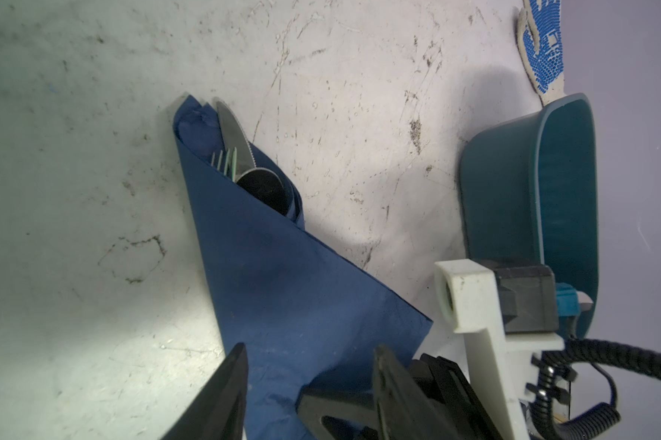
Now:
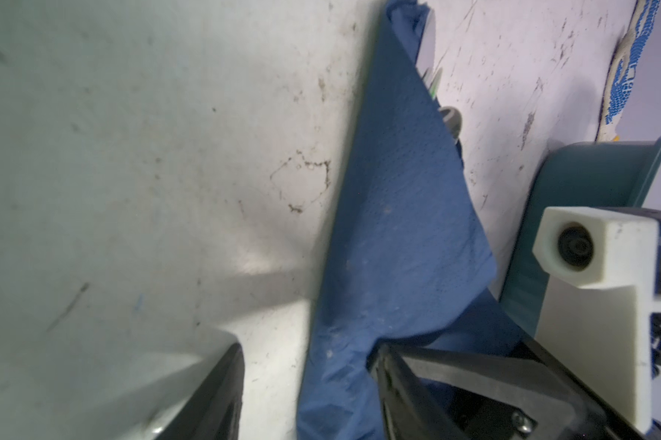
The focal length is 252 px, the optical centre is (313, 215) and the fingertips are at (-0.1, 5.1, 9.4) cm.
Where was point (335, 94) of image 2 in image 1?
[145, 186]
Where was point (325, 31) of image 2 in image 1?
[116, 150]
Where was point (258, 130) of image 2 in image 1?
[74, 234]
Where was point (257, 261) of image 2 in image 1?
[107, 330]
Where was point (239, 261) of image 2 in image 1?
[87, 334]
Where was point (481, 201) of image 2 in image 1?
[382, 214]
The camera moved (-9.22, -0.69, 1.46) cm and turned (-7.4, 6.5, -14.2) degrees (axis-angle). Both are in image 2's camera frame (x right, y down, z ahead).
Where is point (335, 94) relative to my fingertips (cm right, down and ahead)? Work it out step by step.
Same point in image 1: (145, 186)
Lens distortion: small
Without the rotation = (145, 186) rotated by (7.4, -6.5, 14.2) degrees = (112, 99)
Shift in x = 112 - 335 = -223 px
Pixels from centre = 112 - 313 = -201 px
Depth = (focal length * move right - pixels from centre * move ahead) / shift = (252 * (-9.22) - (-201) * 1.46) / (-223) = (-2323.44 - (-293.46)) / (-223) = -2029.98 / (-223) = 9.1 cm
Right of the camera: about 0.8 cm
Down from the camera: about -4.1 cm
From the fingertips = (right, down, depth) - fingertips = (0.8, -4.1, 9.1) - (-0.1, 5.1, 9.4) = (0.9, -9.2, -0.3) cm
Would closing now pinch that exact spot? no
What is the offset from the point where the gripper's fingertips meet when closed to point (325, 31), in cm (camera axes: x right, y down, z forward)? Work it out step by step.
Same point in image 1: (116, 150)
Lens distortion: small
Without the rotation = (116, 150) rotated by (7.4, -6.5, 14.2) degrees = (82, 46)
Shift in x = 82 - 325 = -243 px
Pixels from centre = 82 - 313 = -231 px
Depth = (focal length * move right - pixels from centre * move ahead) / shift = (252 * (-9.22) - (-231) * 1.46) / (-243) = (-2323.44 - (-337.26)) / (-243) = -1986.18 / (-243) = 8.2 cm
Right of the camera: about 0.4 cm
Down from the camera: about -5.6 cm
From the fingertips = (right, down, depth) - fingertips = (0.4, -5.6, 8.2) - (-0.1, 5.1, 9.4) = (0.5, -10.7, -1.2) cm
Would closing now pinch that exact spot? no
